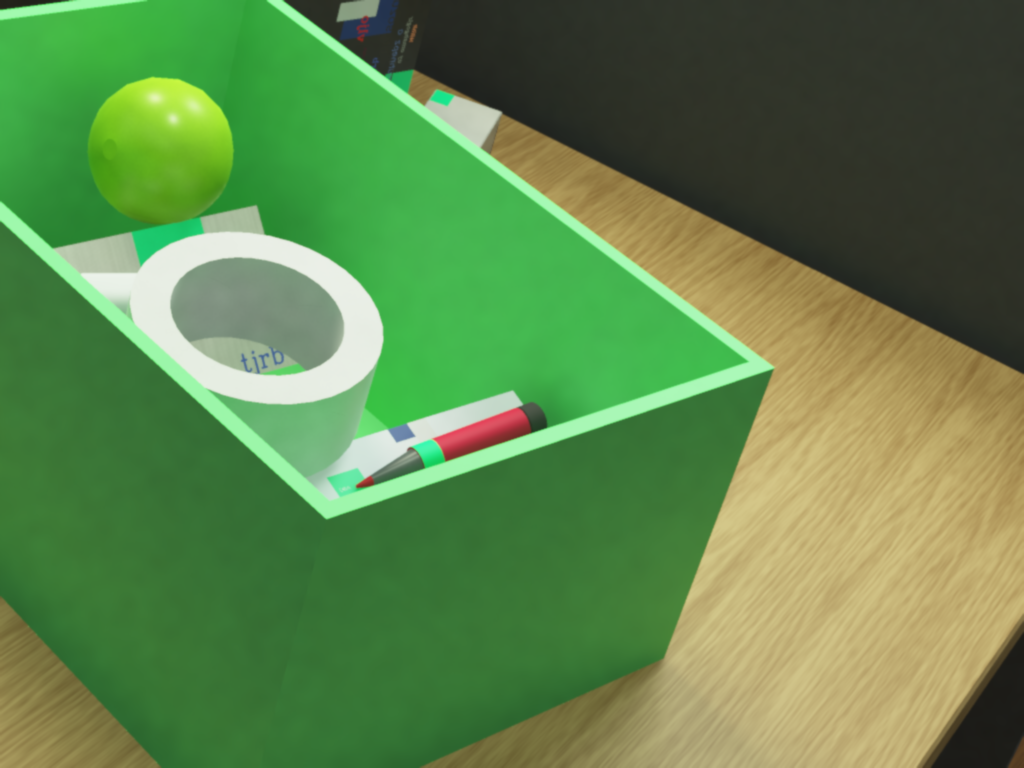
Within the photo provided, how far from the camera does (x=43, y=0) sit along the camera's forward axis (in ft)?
4.832

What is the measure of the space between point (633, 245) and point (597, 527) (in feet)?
1.579

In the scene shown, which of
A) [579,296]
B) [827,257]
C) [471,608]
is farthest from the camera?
[827,257]

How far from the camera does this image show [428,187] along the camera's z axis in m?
1.161

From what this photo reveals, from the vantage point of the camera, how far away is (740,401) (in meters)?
1.034

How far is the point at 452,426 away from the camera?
3.566ft

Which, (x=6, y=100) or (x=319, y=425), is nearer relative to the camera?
(x=319, y=425)

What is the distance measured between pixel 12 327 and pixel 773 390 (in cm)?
52.1

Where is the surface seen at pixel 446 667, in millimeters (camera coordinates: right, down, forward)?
(-27, 119, 987)

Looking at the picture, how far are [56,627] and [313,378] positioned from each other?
6.16 inches

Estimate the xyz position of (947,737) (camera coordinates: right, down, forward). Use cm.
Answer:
(21.4, 17.4, 116.1)

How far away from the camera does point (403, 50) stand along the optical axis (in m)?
1.421

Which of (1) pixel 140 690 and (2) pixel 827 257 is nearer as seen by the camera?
(1) pixel 140 690

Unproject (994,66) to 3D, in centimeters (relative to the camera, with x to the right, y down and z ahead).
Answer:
(28.8, -19.0, 141.0)

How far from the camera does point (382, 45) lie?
4.611 feet

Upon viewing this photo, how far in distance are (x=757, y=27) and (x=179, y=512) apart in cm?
67.5

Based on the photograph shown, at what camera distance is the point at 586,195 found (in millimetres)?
1505

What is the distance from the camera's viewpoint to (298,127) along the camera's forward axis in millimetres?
1222

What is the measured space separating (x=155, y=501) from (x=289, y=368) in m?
0.313

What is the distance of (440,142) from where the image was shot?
45.19 inches

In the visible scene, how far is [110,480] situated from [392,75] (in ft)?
1.730

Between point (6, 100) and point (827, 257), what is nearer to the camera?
point (6, 100)

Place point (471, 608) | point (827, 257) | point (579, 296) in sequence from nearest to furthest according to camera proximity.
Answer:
point (471, 608) → point (579, 296) → point (827, 257)
